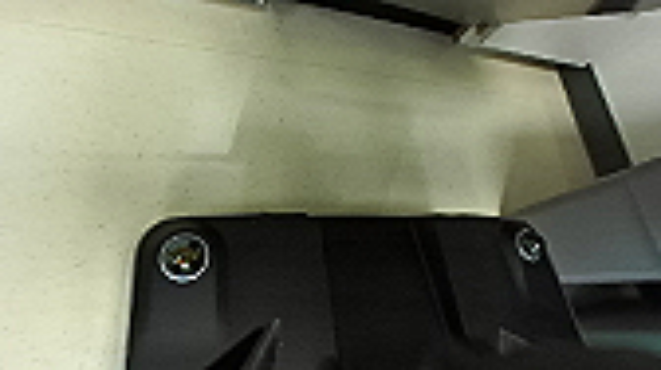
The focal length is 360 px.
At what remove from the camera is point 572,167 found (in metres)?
1.24

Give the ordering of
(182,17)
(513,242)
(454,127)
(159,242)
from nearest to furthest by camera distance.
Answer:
(159,242)
(513,242)
(182,17)
(454,127)

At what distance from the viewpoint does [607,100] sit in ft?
4.04

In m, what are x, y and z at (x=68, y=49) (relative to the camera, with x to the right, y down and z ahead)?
(-0.550, -0.286, 0.750)

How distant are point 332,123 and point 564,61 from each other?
3.038 ft

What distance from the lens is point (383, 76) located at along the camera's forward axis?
1041 mm

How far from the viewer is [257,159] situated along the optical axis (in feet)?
2.70

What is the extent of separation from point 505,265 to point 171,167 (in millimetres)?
673

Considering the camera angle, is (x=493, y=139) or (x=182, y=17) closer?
(x=182, y=17)

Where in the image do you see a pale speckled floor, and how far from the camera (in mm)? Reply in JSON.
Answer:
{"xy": [198, 108], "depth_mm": 810}

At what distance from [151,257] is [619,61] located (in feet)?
4.94

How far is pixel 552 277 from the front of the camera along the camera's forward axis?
2.067 feet

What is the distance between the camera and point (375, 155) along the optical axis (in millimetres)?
950

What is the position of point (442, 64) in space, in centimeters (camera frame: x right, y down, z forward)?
(36.3, -38.8, 115.1)

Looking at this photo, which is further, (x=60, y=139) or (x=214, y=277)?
(x=60, y=139)

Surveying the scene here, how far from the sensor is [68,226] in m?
0.65

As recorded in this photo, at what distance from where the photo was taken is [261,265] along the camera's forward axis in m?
0.48

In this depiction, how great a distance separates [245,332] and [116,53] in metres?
0.69
